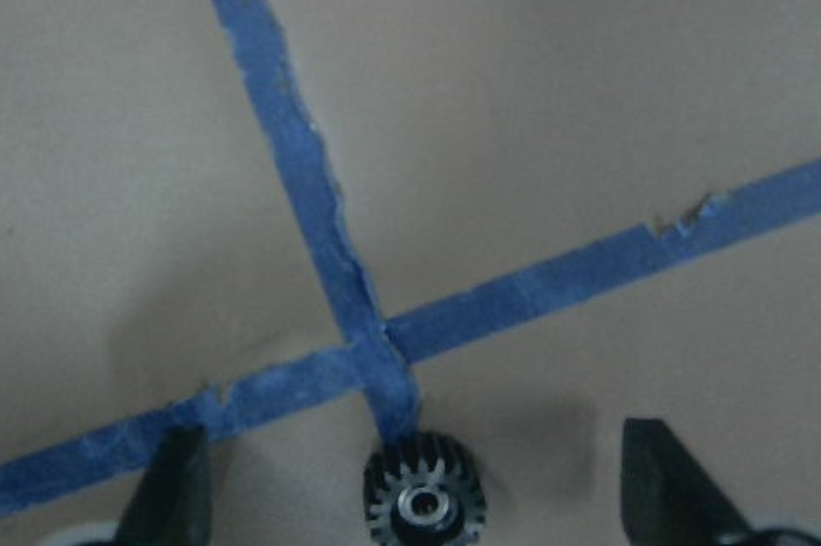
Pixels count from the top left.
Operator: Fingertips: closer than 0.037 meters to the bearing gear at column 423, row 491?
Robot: yep
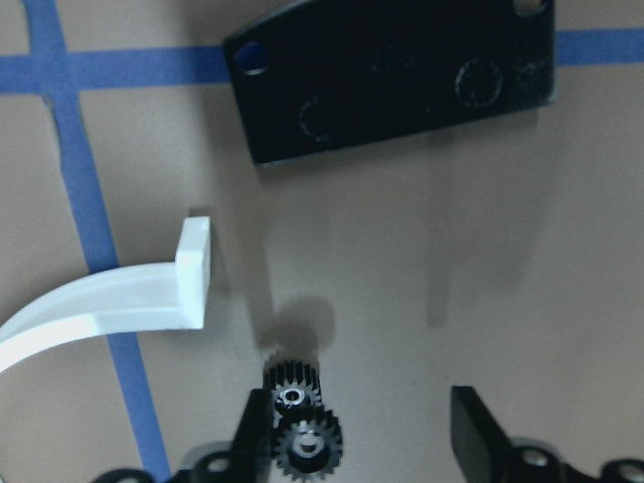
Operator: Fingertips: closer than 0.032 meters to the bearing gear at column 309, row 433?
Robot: yep
